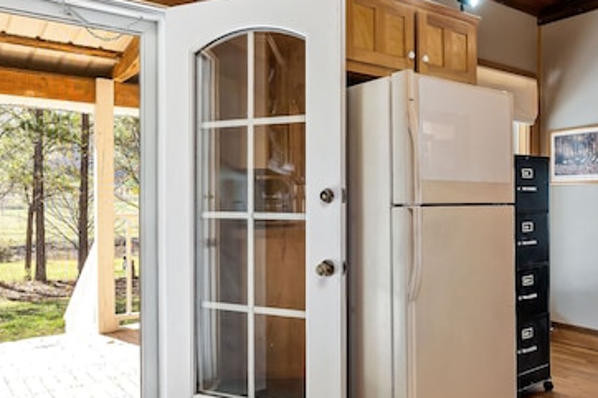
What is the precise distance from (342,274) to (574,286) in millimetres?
2833

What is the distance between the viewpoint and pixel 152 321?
2797 mm

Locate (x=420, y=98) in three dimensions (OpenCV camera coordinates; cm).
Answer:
(52, -43, 231)

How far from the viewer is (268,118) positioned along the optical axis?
99.3 inches

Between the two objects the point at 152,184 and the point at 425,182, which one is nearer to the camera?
the point at 425,182

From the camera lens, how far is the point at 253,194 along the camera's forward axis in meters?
2.55

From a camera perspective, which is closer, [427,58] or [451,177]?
[451,177]

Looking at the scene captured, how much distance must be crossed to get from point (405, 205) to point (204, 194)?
936 mm

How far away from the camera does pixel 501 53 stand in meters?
4.17

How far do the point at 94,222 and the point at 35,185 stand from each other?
12.9 inches

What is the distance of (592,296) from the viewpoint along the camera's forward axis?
161 inches

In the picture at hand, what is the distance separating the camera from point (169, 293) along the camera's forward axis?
266cm

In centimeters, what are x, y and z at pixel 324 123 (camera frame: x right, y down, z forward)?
(11, -32, 231)

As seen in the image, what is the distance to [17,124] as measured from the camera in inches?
112

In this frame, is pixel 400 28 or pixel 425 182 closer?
pixel 425 182

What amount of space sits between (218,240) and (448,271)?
106 cm

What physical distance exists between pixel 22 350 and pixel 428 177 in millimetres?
2318

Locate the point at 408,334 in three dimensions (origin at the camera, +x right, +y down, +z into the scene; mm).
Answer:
(470, 574, 2306)

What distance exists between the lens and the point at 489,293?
2.58 meters

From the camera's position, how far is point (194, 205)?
2.61 meters

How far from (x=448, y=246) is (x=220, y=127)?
46.2 inches
